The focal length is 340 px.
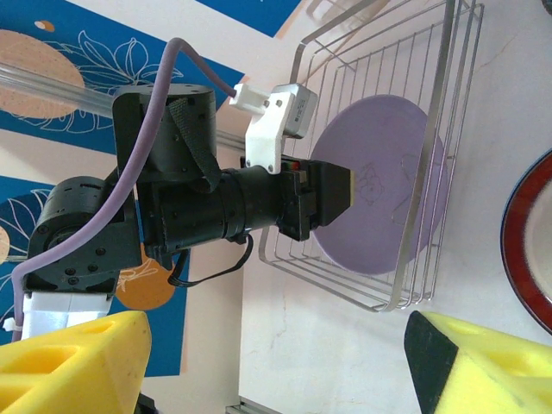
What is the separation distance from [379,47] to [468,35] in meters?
0.170

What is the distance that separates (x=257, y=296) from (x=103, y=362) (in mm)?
752

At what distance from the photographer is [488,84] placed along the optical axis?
1.325 feet

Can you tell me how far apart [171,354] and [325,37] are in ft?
2.574

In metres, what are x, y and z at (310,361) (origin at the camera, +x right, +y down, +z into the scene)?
(0.065, 0.274, 0.598)

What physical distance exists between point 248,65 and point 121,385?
2.525 ft

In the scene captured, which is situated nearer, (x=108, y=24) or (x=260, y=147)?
(x=260, y=147)

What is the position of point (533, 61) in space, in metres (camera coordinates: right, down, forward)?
(0.283, -0.159, 0.367)

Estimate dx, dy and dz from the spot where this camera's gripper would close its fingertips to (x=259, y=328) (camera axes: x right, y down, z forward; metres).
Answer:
(-0.036, 0.243, 0.677)

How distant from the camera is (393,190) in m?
0.366

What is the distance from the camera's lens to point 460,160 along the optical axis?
41.8 centimetres

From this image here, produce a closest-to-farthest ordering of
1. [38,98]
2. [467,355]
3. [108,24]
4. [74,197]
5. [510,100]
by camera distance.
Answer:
[467,355] < [74,197] < [510,100] < [108,24] < [38,98]

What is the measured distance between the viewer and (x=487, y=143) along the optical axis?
0.394 meters

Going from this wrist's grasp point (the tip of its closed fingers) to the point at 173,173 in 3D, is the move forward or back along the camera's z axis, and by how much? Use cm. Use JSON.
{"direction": "forward", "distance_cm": 13.7}

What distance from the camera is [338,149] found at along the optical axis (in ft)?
1.240

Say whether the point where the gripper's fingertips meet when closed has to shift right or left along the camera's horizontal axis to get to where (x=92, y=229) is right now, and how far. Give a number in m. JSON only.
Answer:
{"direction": "left", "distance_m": 0.112}

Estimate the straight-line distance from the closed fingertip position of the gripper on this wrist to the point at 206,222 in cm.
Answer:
17.1

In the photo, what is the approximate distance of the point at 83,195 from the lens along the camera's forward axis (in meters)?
0.236

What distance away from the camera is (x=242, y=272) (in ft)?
3.139

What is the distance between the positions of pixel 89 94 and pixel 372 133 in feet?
2.506

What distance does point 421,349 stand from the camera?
0.280ft

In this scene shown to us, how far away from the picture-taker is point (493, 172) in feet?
1.256

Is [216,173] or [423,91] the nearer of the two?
[216,173]

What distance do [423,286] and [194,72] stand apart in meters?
0.658

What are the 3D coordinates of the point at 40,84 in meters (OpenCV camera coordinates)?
(-0.551, -0.289, 0.789)

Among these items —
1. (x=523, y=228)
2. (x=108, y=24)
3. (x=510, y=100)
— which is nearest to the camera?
(x=523, y=228)

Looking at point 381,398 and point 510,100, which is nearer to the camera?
point 510,100
